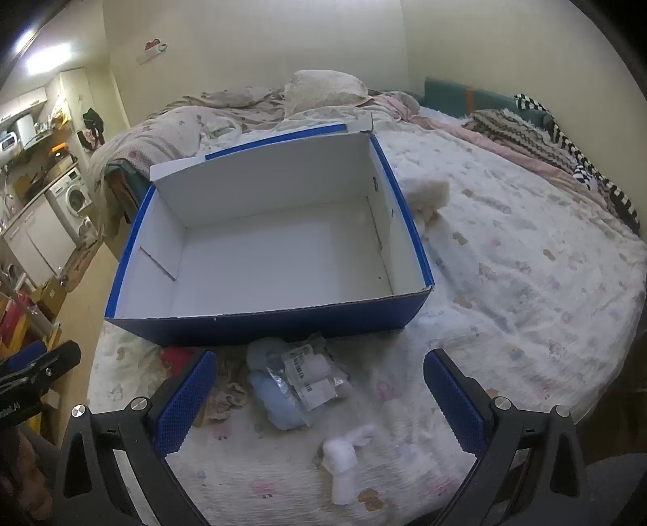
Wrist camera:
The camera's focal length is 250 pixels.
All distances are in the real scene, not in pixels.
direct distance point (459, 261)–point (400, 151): 47.8 cm
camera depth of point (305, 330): 23.6 cm
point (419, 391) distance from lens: 21.9 cm
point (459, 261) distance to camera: 32.3 cm
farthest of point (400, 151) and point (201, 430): point (400, 151)
